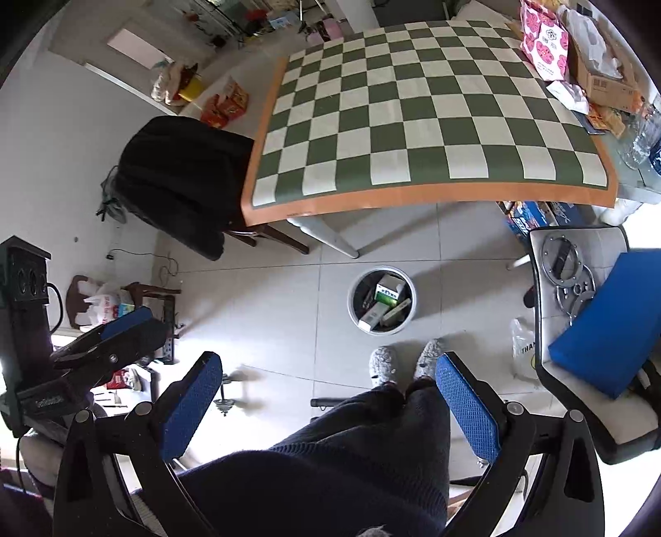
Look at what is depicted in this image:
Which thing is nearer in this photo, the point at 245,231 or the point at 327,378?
the point at 245,231

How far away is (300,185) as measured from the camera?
525 mm

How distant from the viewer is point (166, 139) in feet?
2.65

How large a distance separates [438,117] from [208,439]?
2167 mm

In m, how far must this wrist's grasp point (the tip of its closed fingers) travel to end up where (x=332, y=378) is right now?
1.14

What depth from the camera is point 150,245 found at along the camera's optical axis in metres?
1.94

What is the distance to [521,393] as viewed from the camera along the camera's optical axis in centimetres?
80.0

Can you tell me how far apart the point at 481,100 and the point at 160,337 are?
65.4 centimetres

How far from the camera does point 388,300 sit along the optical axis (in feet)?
2.99

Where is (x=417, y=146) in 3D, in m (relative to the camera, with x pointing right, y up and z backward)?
(0.172, 0.261, -0.426)

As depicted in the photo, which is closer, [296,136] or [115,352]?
[115,352]

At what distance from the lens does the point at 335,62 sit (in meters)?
0.57

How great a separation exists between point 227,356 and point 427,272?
1.28 meters

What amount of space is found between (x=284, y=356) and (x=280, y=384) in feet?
0.54

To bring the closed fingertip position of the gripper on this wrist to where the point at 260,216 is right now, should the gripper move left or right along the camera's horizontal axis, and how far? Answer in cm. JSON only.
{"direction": "left", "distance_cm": 16.6}

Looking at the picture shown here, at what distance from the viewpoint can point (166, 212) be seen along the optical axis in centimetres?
86.7

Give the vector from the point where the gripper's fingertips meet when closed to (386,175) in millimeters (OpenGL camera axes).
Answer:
(107, 236, -317)

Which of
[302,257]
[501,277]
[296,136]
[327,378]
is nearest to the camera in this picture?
[296,136]

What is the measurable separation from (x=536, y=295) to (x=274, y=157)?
0.80 metres

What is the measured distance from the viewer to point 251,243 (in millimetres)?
1492

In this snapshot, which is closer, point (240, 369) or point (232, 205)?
point (232, 205)

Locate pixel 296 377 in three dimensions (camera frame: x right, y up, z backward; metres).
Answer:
(-0.171, -0.504, -1.265)

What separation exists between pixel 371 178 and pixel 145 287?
1.80 meters

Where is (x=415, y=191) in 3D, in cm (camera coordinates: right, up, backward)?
(16.3, 16.7, -44.0)

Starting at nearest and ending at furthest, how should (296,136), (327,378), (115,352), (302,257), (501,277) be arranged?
1. (115,352)
2. (296,136)
3. (501,277)
4. (327,378)
5. (302,257)

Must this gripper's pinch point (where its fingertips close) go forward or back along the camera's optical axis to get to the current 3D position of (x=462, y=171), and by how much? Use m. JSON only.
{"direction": "forward", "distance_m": 0.256}

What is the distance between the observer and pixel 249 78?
6.842 feet
